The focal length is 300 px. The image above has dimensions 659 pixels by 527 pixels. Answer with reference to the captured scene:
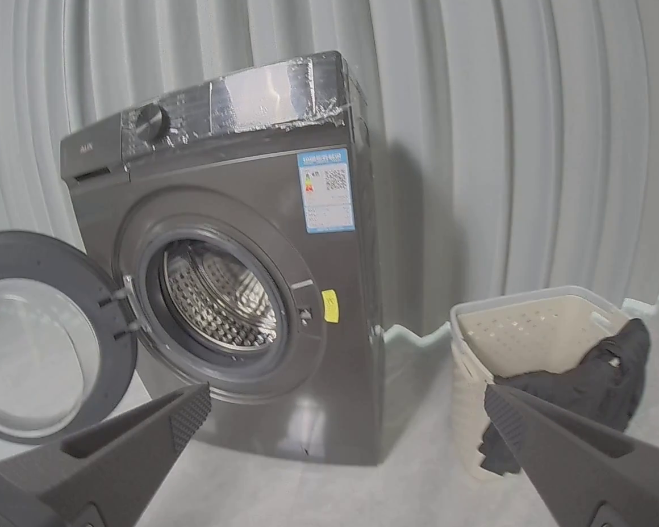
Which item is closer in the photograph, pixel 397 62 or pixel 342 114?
pixel 342 114

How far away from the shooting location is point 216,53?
0.781 meters

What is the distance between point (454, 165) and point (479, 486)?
0.916 meters

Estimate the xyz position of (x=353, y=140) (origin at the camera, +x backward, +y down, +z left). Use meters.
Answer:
(-0.366, -0.161, -0.031)

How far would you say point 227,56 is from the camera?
2.596ft

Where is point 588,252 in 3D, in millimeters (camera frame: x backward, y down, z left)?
(-836, -20, -926)

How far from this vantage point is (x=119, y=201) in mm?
468

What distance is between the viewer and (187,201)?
1.465 ft

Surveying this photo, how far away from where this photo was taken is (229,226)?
0.451m

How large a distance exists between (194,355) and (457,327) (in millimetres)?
553

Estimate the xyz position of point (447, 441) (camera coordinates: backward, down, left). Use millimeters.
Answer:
(-676, 470, -301)

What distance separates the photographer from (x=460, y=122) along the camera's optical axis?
32.49 inches

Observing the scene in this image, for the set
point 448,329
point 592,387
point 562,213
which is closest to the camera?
point 592,387

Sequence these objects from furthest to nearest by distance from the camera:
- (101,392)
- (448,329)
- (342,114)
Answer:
(448,329), (101,392), (342,114)

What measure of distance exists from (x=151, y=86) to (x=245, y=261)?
3.112ft

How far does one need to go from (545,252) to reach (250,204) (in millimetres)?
959

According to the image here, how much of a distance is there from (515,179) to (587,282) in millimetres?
496

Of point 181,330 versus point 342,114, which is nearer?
point 342,114

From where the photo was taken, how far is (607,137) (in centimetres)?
68.7

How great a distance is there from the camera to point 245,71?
34.7cm

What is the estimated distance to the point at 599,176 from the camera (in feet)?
2.397

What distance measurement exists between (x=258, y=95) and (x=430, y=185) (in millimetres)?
651

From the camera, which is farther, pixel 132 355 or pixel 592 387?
pixel 132 355
